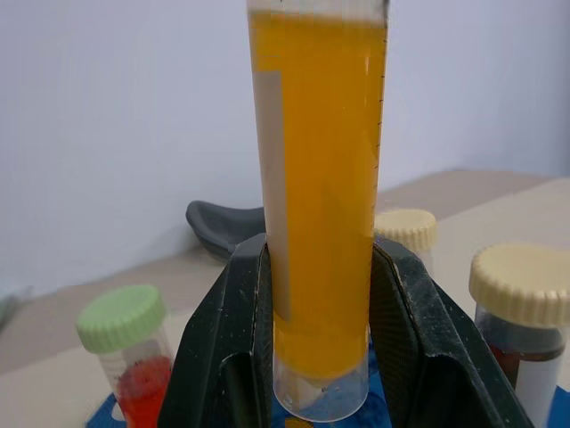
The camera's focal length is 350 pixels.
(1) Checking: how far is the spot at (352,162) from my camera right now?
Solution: approximately 7.1 centimetres
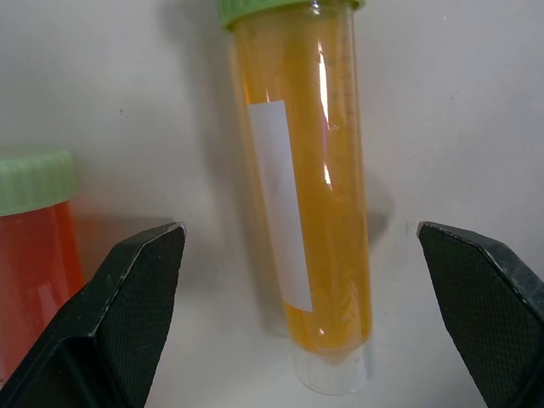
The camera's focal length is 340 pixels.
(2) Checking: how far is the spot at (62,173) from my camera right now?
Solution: approximately 9.1 centimetres
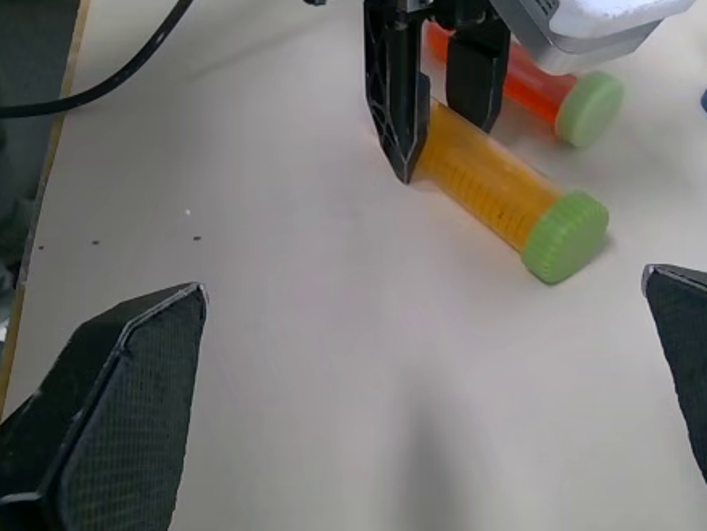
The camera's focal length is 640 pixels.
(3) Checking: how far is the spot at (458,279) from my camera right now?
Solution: approximately 23.4 centimetres
